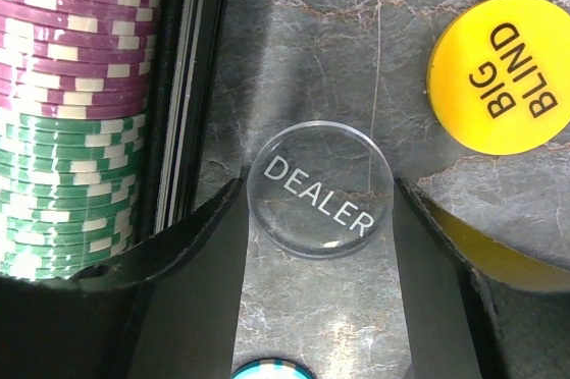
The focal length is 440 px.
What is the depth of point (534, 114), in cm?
14.0
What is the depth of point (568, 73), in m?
0.136
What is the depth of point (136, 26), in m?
0.102
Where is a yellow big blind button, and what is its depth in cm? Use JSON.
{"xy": [510, 58], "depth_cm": 13.5}
